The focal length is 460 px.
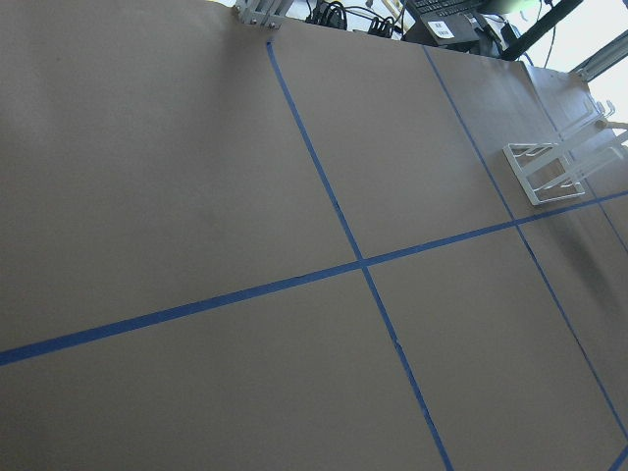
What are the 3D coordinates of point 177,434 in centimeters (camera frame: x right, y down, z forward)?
(-11.2, 16.0, 37.3)

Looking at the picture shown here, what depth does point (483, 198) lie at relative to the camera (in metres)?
0.792

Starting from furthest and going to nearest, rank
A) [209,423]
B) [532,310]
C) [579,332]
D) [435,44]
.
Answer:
[435,44]
[579,332]
[532,310]
[209,423]

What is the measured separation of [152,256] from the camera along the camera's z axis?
42.6cm

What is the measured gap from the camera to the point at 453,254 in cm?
67.8

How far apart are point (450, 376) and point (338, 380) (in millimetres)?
174

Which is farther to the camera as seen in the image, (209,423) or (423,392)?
(423,392)

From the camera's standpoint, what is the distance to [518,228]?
0.815m

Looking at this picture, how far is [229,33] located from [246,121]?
14.4cm

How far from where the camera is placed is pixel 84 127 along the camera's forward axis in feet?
1.456

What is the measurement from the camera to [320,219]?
56.2 cm

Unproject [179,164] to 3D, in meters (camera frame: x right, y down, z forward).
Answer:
(-0.144, -0.078, 0.485)

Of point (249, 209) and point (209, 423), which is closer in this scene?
point (209, 423)

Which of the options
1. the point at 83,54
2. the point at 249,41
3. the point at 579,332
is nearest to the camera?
the point at 83,54

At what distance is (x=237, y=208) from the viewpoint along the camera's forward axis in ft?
1.646

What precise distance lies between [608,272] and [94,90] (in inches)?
38.74

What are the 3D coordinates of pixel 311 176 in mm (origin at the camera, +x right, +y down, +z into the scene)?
(-4, -80, 586)

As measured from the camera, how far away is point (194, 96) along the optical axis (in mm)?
536

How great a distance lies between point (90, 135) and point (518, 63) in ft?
3.583

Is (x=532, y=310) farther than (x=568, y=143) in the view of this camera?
No

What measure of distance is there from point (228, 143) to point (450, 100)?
52.8cm

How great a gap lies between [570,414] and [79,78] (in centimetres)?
77.5

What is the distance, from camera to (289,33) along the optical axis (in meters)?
0.689
